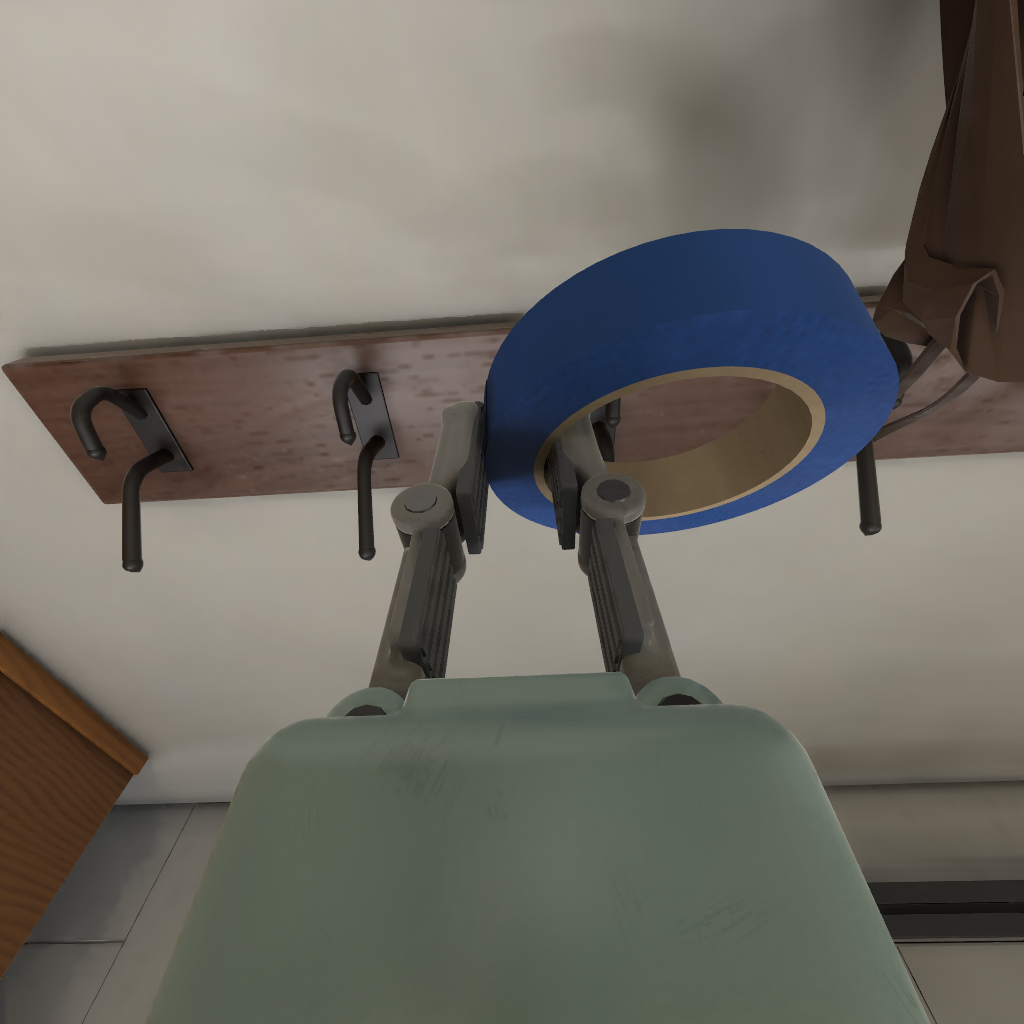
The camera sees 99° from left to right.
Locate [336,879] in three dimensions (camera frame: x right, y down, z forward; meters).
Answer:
(-0.018, 0.037, 0.044)

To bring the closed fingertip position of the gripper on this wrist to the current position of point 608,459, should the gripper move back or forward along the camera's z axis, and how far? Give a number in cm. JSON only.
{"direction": "forward", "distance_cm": 10.7}

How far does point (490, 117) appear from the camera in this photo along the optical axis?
0.664 feet

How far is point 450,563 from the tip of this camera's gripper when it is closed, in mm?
42

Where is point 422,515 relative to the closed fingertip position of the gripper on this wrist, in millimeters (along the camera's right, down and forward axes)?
(-22, 18, -35)

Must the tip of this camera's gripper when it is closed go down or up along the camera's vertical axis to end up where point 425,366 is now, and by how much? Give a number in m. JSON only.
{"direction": "up", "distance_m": 0.067}

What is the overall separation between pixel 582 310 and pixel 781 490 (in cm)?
10.1

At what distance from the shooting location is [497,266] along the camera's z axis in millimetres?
238

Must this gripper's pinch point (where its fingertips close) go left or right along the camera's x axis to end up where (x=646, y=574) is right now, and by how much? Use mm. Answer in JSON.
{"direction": "right", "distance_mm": 27}

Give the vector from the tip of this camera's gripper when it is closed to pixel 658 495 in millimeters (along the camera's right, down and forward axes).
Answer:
(56, 10, 36)

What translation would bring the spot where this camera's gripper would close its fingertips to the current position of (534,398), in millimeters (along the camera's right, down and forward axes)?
(4, -10, -30)

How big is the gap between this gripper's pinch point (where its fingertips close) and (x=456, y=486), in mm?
28

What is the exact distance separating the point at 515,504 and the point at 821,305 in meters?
0.099

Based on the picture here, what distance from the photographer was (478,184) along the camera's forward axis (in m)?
0.217

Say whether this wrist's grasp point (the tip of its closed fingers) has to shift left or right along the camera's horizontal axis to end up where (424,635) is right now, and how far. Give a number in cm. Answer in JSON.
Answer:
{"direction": "left", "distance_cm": 1.8}

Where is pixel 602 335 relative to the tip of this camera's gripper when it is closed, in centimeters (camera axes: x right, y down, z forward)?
(1.7, -2.0, -4.4)

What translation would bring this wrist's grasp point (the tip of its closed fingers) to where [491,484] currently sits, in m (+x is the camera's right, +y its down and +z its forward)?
(-0.008, 0.008, 0.007)

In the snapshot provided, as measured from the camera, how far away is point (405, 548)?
10.5cm

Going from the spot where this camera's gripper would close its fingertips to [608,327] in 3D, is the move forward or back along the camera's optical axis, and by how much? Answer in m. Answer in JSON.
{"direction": "back", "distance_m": 0.044}

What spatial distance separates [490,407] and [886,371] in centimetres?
9.5
